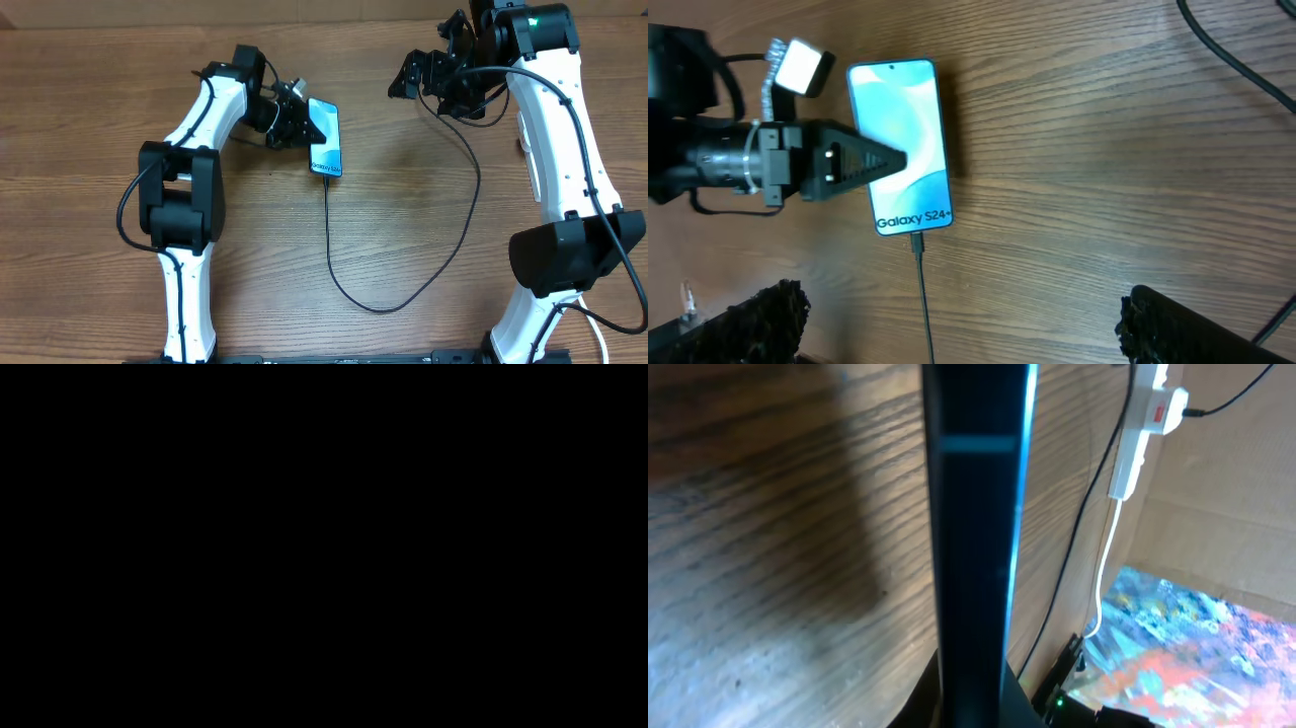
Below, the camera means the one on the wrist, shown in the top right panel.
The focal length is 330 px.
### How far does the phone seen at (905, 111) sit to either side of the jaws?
left: 2.3 inches

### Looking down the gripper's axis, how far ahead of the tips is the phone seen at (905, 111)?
8.5 inches

